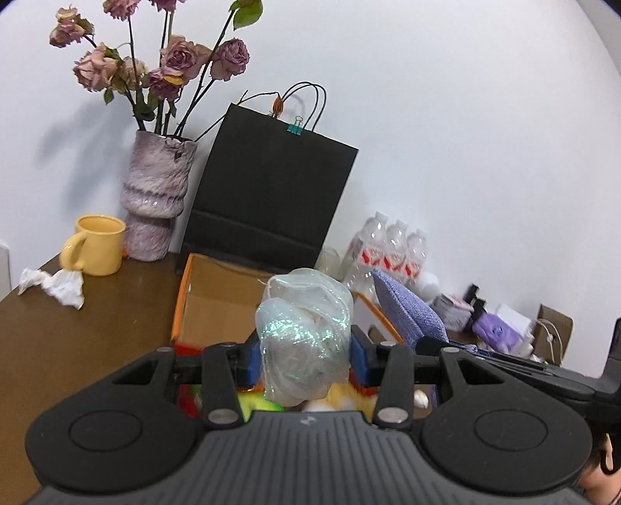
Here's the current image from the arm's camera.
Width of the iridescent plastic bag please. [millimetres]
approx. 40 millimetres
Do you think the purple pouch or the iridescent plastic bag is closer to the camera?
the iridescent plastic bag
